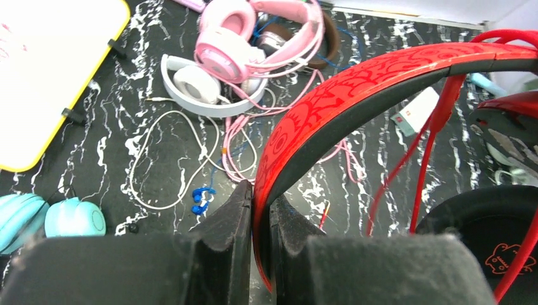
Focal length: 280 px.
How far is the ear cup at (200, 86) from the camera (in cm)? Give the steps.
Physical size ≈ 8.3 cm
Endpoints: (177, 71), (217, 97)
Apparent size = √((217 − 177)² + (97 − 71)²) = 48 px
Distance from the camera = focal length × physical size ÷ apparent size = 280 × 8.3 ÷ 48 = 48.4 cm
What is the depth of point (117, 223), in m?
0.46
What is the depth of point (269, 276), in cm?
12.0
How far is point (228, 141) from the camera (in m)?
0.52
